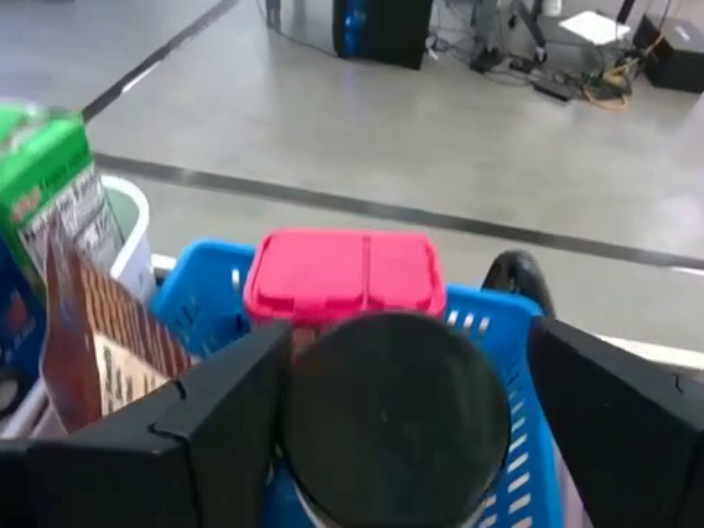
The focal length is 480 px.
Please tell me the depth of the surface at (511, 313) as seen from the camera.
[A] 0.3 m
[B] 0.1 m
[C] 0.2 m

[C]

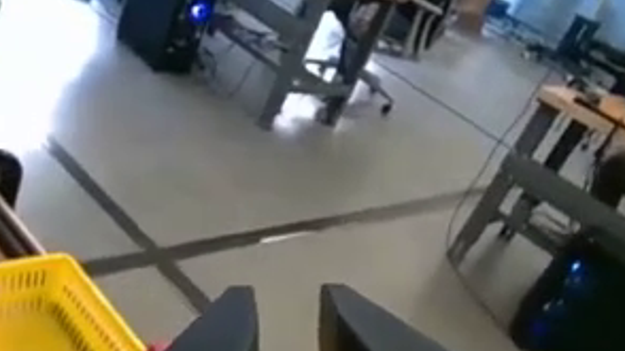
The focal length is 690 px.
Please tell me the depth of the surface at (609, 345) as seen from the camera.
[A] 2.6 m
[B] 4.1 m

[A]

